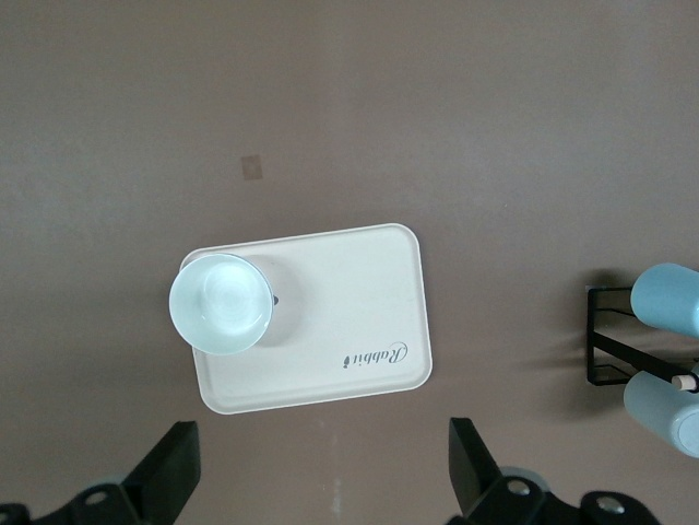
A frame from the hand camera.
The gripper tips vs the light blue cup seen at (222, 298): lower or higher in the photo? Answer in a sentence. In the photo, the gripper tips appear lower than the light blue cup seen at (222, 298).
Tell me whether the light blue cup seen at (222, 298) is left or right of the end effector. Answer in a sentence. Relative to my fingers, the light blue cup seen at (222, 298) is on my left.
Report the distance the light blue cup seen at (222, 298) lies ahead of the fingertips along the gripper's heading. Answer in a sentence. Counting only the direction the gripper points, the light blue cup seen at (222, 298) is ahead of the jaw tips by 14.5 inches.
